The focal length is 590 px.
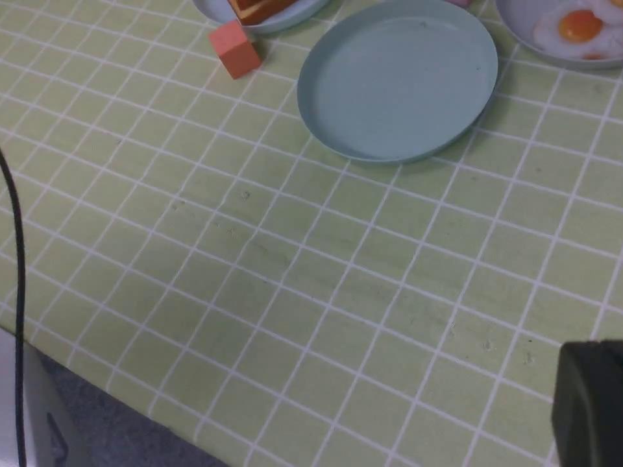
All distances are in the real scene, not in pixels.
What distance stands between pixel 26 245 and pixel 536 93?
502mm

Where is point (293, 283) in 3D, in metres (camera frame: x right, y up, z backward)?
(-0.015, -0.042, -0.493)

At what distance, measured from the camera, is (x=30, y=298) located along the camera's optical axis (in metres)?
0.574

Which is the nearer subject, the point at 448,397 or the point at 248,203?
the point at 448,397

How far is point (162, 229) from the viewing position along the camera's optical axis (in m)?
0.562

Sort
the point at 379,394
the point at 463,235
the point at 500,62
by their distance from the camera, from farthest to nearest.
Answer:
the point at 500,62
the point at 463,235
the point at 379,394

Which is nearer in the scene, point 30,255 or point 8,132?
point 30,255

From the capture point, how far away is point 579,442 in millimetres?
80

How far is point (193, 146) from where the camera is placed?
598mm

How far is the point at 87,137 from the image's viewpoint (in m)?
0.648

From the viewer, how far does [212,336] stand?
0.495m

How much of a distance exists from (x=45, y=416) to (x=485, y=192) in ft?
1.437

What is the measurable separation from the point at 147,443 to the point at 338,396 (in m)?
1.089

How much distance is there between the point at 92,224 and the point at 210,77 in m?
0.192

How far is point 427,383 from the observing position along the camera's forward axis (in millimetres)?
421

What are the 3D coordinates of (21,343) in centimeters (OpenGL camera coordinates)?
(-24.9, -9.5, -53.4)

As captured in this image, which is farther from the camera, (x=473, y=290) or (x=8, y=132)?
(x=8, y=132)

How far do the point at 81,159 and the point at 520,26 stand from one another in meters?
0.455

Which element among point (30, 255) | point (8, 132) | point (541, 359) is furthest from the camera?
point (8, 132)

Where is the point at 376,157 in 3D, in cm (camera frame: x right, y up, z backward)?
(5.7, 6.8, -52.0)

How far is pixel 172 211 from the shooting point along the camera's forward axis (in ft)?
1.863

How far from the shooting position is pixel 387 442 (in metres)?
0.412

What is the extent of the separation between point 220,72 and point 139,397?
0.336 meters
